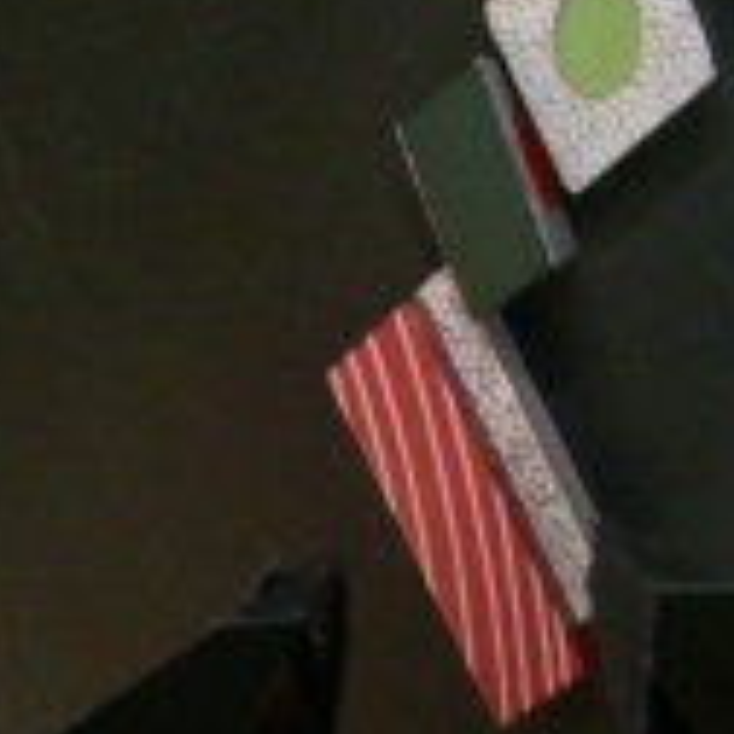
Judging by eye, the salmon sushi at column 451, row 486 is 21.7 centimetres from the camera.
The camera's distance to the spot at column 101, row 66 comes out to 27.2 centimetres.
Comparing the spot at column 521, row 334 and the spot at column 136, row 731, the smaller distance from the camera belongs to the spot at column 136, row 731.
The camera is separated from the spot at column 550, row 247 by 19.8 centimetres.
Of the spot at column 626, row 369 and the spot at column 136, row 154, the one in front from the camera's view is the spot at column 626, row 369.
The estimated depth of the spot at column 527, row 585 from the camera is 21.2 centimetres.
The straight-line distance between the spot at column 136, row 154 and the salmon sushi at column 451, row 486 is 12.1 centimetres.
